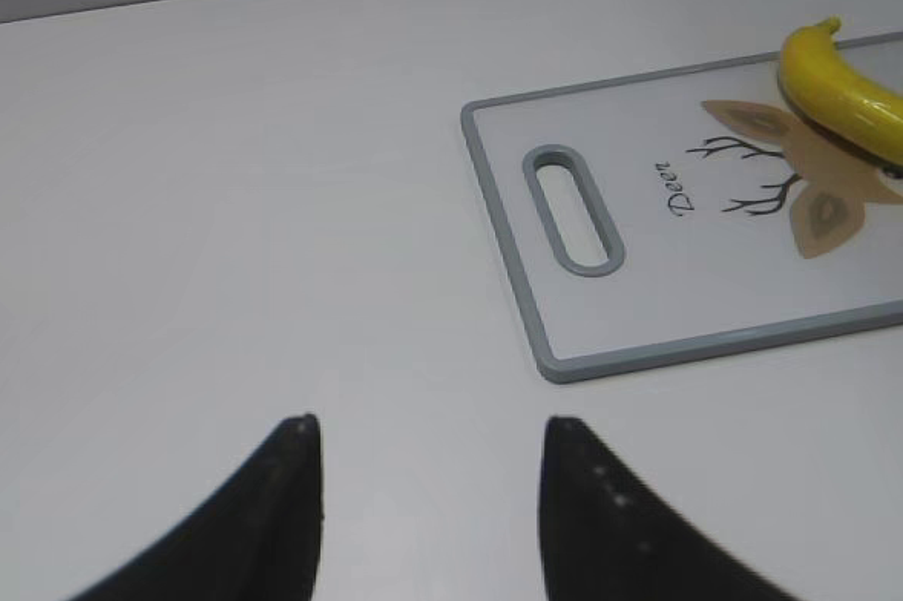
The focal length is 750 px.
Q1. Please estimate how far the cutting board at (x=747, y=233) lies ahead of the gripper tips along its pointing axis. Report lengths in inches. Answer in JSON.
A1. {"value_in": 12.3}

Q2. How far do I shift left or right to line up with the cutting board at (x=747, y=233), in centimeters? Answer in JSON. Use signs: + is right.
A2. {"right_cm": 18.5}

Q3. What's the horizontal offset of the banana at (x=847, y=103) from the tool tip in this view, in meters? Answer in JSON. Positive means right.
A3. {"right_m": 0.253}

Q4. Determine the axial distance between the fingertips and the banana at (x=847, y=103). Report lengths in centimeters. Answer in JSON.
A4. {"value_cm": 36.2}

